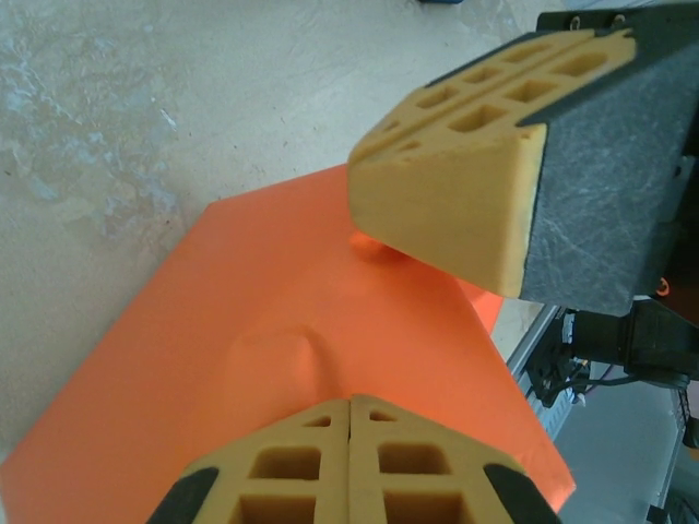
depth of the point at (35, 52):
19 cm.
depth of the point at (253, 163):
26 cm.
depth of the point at (462, 131):
9 cm.
depth of the point at (451, 388):
9 cm.
depth of the point at (282, 449):
7 cm.
